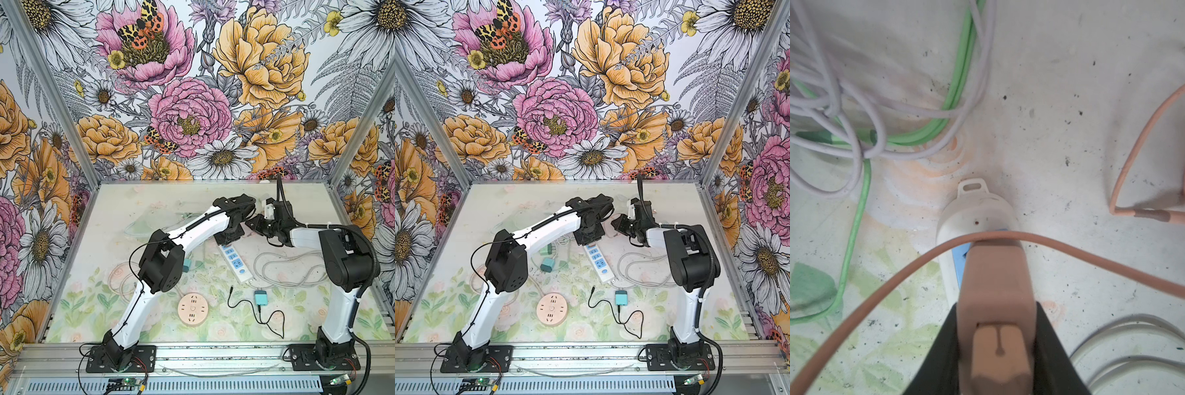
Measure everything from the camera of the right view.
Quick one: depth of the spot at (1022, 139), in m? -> 0.144 m
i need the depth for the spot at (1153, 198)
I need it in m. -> 0.164 m
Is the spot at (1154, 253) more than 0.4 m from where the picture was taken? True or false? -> false
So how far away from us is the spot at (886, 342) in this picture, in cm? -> 17.5 cm
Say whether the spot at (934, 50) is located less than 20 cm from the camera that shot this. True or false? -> true
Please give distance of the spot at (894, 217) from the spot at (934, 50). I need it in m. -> 0.099 m
